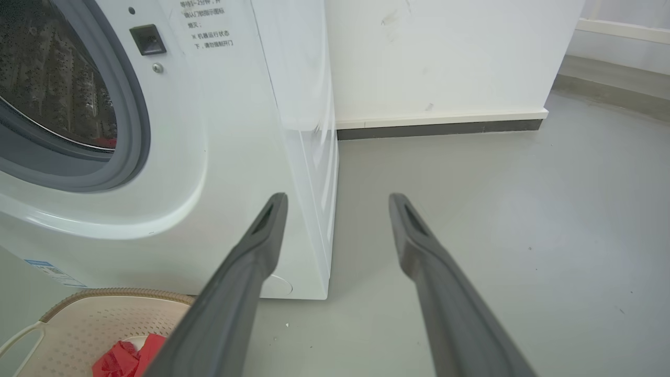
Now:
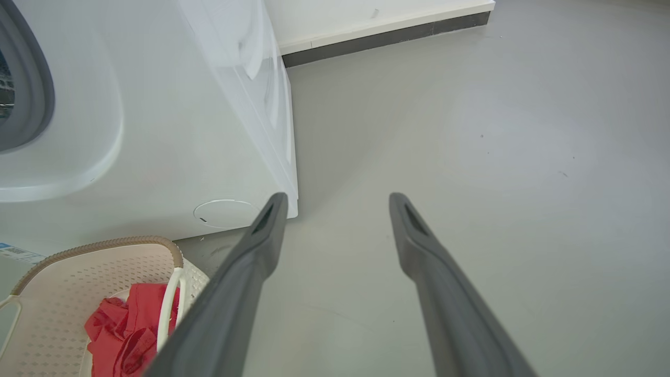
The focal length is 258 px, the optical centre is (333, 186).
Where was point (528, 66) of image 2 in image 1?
[582, 178]
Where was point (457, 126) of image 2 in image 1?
[504, 230]
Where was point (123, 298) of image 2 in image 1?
[136, 346]
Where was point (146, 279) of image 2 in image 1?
[163, 331]
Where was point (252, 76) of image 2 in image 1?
[316, 160]
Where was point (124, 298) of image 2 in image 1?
[138, 346]
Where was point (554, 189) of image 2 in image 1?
[610, 322]
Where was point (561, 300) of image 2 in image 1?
out of view
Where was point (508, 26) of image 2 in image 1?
[560, 134]
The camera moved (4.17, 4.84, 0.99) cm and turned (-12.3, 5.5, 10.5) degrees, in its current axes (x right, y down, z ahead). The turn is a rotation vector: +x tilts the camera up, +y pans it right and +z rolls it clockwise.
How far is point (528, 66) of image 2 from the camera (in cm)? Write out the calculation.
Same point in image 1: (582, 178)
Lens distortion: too large to triangulate
Estimated depth ~ 71.9 cm
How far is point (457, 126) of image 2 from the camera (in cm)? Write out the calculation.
Same point in image 1: (504, 230)
Lens distortion: small
With the camera's turn undone = (504, 230) rotated by (12.3, -5.5, -10.5) degrees = (470, 146)
Disparity in y = 146 - 126 = 20 px
Pixels from centre = 146 - 186 = -40 px
Depth = (focal length * move down - pixels from centre * move ahead) / disparity = (258 * 4.84 - (-40) * 0.99) / 20 = (1248.72 - (-39.6)) / 20 = 1288.32 / 20 = 64.4 cm
